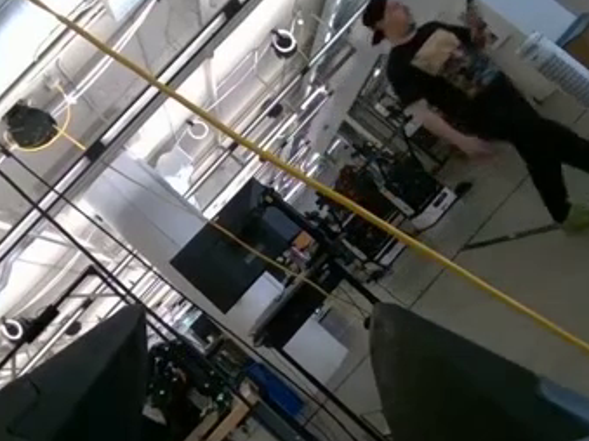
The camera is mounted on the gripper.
Question: Can you tell me which is farther away, the spot at pixel (275, 207) or the spot at pixel (185, 143)?
Answer: The spot at pixel (185, 143) is more distant.

Question: camera to the spot at pixel (435, 197) distance pls
Answer: Roughly 5.11 m from the viewpoint.

Question: the depth at the spot at pixel (301, 278)?
Answer: I'd estimate 2.59 m.

